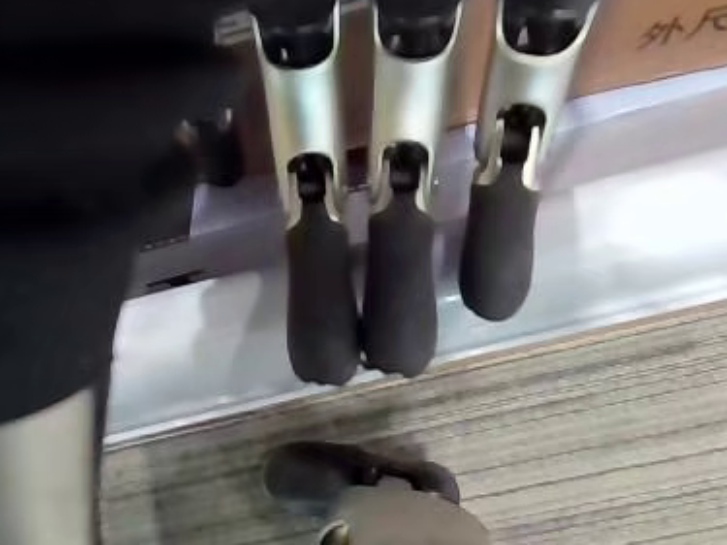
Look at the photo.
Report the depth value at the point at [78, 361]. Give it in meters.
Approximately 0.062 meters
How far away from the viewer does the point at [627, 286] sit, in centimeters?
Approximately 11.3 centimeters
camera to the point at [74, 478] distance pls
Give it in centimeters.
Approximately 7.1 centimeters
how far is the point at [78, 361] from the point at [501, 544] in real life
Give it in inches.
Approximately 22.9 inches
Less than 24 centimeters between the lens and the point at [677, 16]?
Yes
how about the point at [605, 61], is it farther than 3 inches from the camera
Yes
